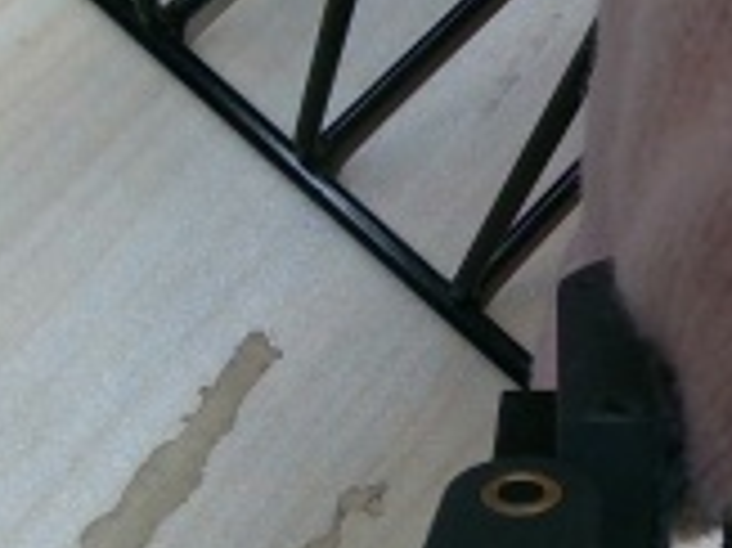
Which one is farther, camera-wise: pixel <711, 419> or pixel <172, 132>?
pixel <172, 132>

Under 9 centimetres from the camera, pixel <33, 231>?
nope

How much is the distance from pixel <361, 298> to pixel <69, 186>? No need to be exact.
roughly 5 centimetres

